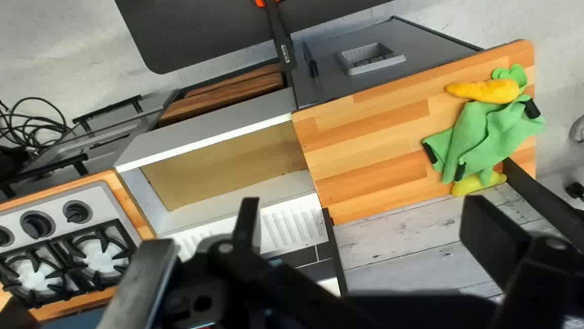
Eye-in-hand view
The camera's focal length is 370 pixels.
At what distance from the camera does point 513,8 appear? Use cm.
103.9
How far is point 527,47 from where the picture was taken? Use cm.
54.7
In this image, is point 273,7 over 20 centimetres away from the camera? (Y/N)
Y
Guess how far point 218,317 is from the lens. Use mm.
113
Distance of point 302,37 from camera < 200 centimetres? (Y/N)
Y
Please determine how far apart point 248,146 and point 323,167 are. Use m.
0.172
